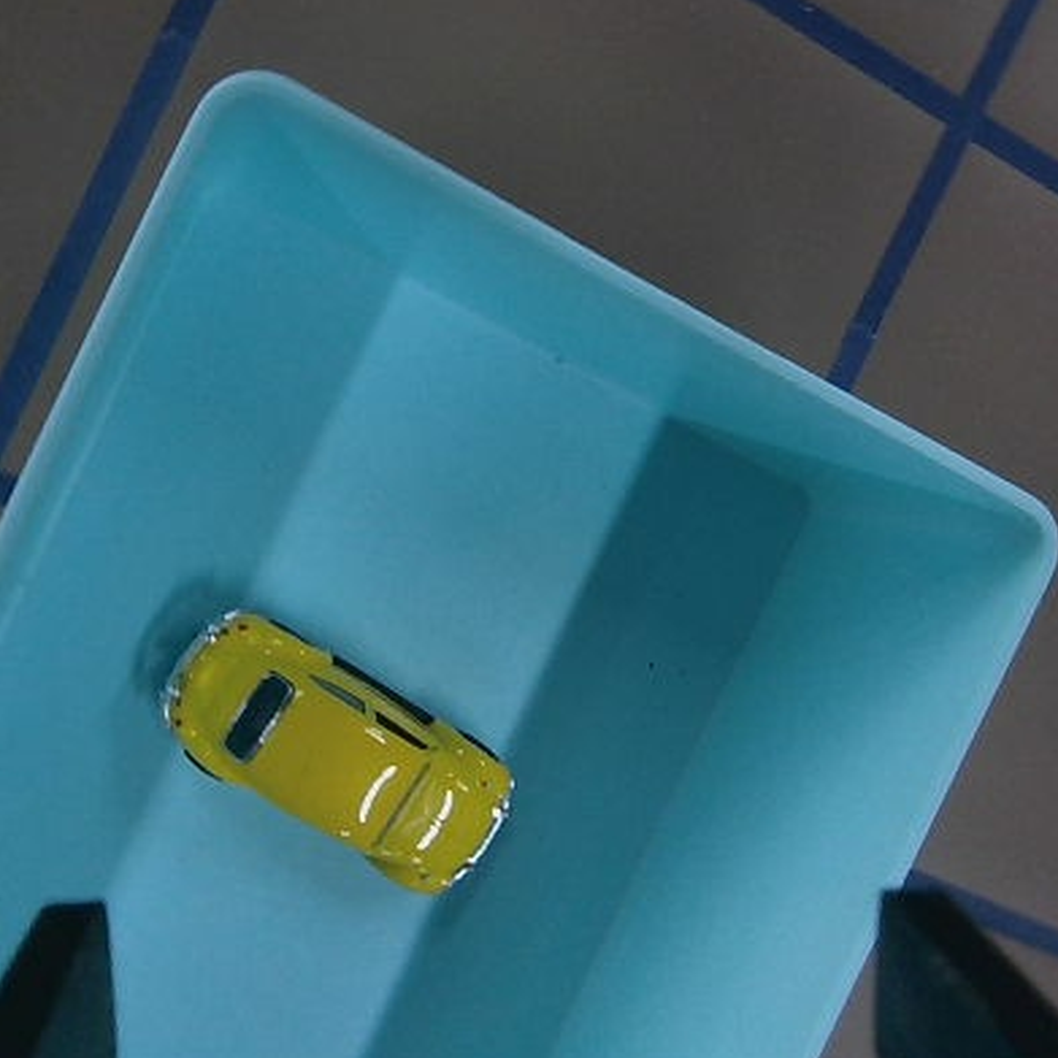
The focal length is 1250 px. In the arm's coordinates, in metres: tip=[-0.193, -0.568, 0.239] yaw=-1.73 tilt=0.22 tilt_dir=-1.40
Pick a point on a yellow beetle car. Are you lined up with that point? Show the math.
Yellow beetle car: at (269, 713)
Where the gripper would land: (292, 660)
Offset right in the picture ≈ -0.007 m
Offset up in the picture ≈ -0.014 m
Picture right, in the arm's axes = (cos(yaw), sin(yaw)) = (cos(-1.73), sin(-1.73)) = (-0.159, -0.987)
Picture up, in the arm's axes = (-sin(yaw), cos(yaw)) = (0.987, -0.159)
Move = offset right × picture right + offset up × picture up = -0.007 × (-0.159, -0.987) + (-0.014) × (0.987, -0.159) = (-0.013, 0.009) m
Target = tip + move = (-0.193, -0.568) + (-0.013, 0.009) = (-0.206, -0.559) m
Length of the move = √((-0.013)² + 0.009²) = 0.016 m
Lined up (within 0.02 m)? 0.016 < 0.02, so yes
